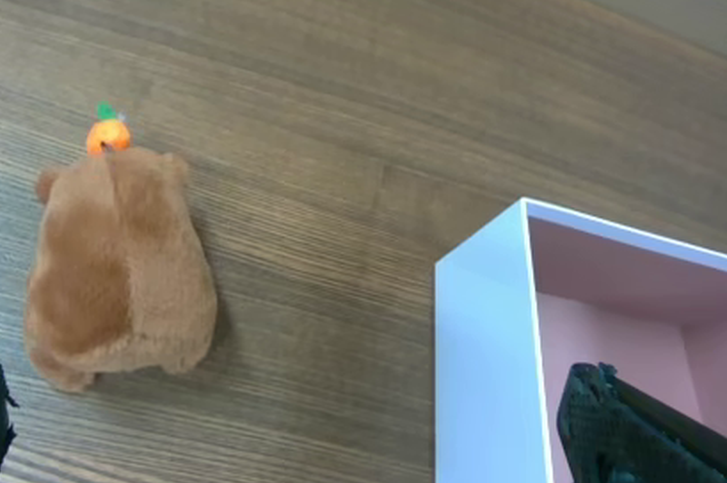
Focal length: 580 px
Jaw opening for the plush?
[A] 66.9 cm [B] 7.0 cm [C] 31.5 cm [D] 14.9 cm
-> B
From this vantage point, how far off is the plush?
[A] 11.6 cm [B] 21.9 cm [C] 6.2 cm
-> B
